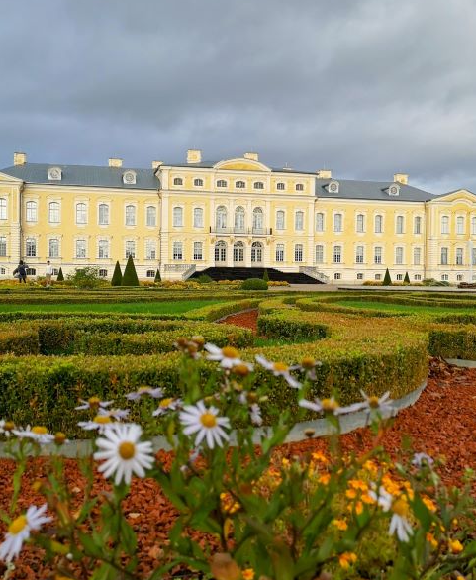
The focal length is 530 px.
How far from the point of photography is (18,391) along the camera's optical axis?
138 inches

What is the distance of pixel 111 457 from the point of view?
112cm

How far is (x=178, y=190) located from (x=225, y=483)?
44.7 metres

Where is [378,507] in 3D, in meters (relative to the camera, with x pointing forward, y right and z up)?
(1.32, 0.35, -0.54)

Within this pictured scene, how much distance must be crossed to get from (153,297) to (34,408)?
39.1ft

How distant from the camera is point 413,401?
4.96m

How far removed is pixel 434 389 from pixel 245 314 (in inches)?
311

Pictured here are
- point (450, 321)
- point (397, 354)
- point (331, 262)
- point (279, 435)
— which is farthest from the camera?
point (331, 262)

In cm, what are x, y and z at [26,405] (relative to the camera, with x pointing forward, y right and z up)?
(351, -144, -78)

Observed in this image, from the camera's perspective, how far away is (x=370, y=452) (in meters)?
1.27

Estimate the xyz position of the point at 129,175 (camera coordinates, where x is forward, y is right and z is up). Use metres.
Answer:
(46.11, -9.55, 10.01)

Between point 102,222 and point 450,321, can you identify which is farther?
point 102,222

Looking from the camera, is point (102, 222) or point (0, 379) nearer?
point (0, 379)

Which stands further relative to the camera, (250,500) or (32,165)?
(32,165)

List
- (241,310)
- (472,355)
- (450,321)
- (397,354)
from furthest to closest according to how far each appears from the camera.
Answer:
(241,310), (450,321), (472,355), (397,354)

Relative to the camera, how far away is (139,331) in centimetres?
728

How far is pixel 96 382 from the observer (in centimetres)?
358

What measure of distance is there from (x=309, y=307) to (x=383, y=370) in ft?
23.1

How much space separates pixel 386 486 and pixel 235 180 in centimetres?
4495

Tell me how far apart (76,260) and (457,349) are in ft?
136

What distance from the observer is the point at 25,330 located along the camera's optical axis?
6013 mm

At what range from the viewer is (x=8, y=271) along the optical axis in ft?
139

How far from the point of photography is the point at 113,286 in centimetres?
2552
